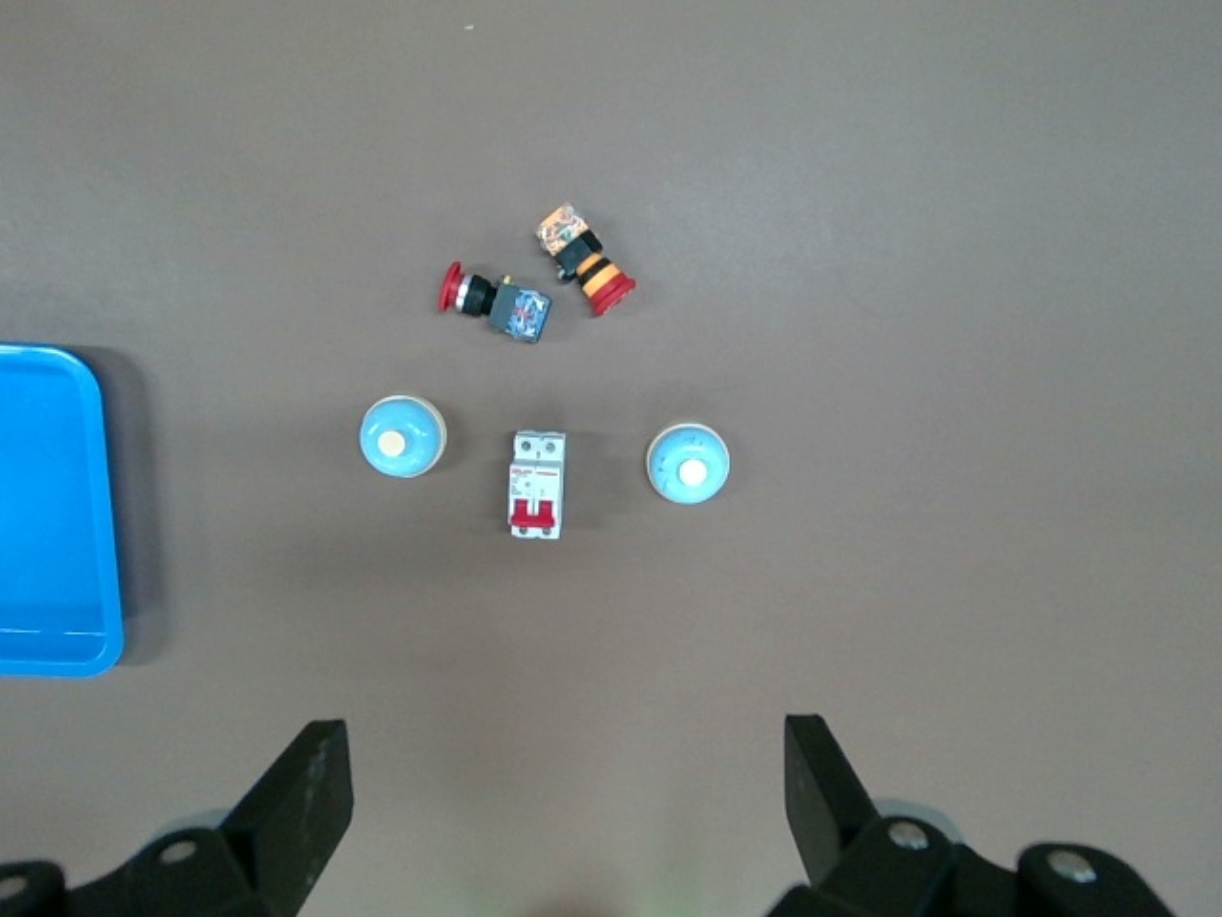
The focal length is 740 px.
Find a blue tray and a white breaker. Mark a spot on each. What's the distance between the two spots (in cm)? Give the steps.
Blue tray: at (48, 512), depth: about 58.7 cm
White breaker: at (537, 484), depth: about 52.4 cm
Offset across the image: about 40.0 cm
Depth offset = 58.7 - 52.4 = 6.3 cm
Distance = sqrt(offset across the image^2 + depth offset^2) = sqrt(40.0^2 + 6.3^2) = 40.5 cm
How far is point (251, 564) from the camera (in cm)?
60.0
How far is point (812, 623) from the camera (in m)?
0.61
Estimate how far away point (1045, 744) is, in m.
0.64
